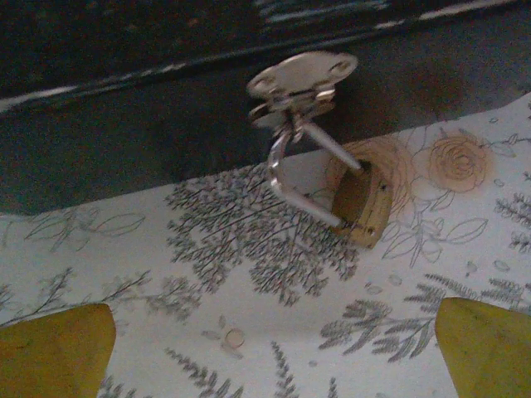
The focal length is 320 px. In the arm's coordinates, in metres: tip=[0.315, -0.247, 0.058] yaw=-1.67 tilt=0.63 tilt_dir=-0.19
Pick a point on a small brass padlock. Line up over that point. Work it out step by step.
Small brass padlock: pixel (361, 203)
Going straight down, the gripper lands at: (267, 299)
Offset right in the image ≈ 0.036 m
Offset up in the image ≈ 0.038 m
Image right, in the arm's axes = (cos(yaw), sin(yaw)) = (cos(-1.67), sin(-1.67)) = (-0.099, -0.995)
Image up, in the arm's axes = (-sin(yaw), cos(yaw)) = (0.995, -0.099)
Move = offset right × image right + offset up × image up = 0.036 × (-0.099, -0.995) + 0.038 × (0.995, -0.099) = (0.034, -0.040) m
New position = tip + move = (0.315, -0.247) + (0.034, -0.040) = (0.349, -0.287) m
Distance to move = √(0.034² + (-0.040)²) = 0.052 m
Lined up to begin with (within 0.02 m)? 0.052 ≥ 0.02, so no
